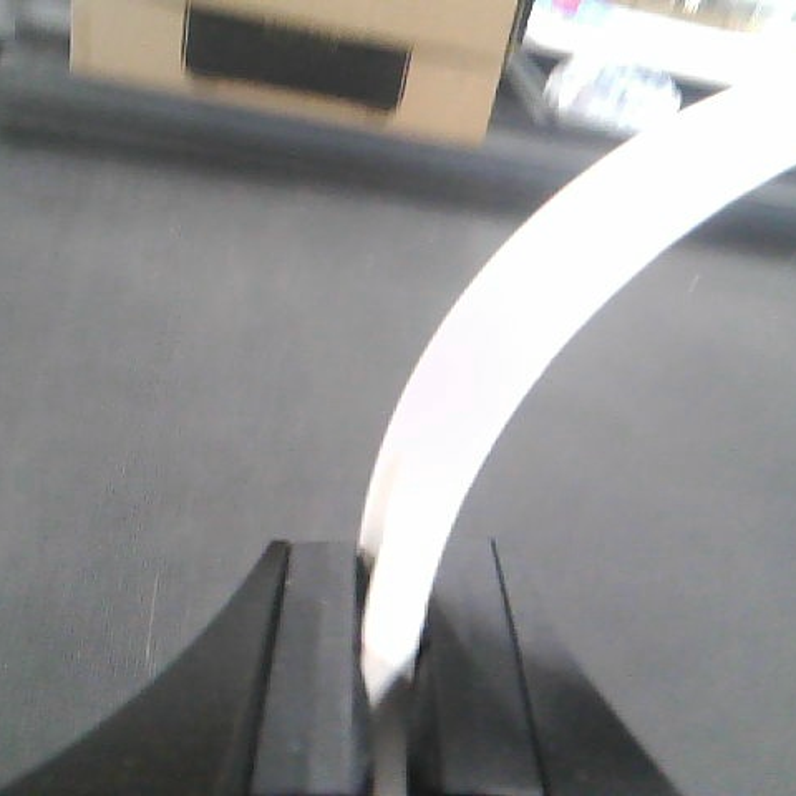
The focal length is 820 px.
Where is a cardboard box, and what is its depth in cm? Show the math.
Position in the image: (410, 67)
Endpoints: (73, 71), (501, 71)
Apparent span = 501 − 73 = 428 px
Physical span ≈ 44.2 cm
Depth = focal length × physical span ÷ apparent span = 820 × 44.2 ÷ 428 = 84.7 cm
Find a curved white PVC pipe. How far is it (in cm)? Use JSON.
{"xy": [682, 169], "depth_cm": 9.0}
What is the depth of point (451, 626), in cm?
9.1
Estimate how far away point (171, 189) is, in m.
0.831
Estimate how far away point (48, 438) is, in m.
0.522
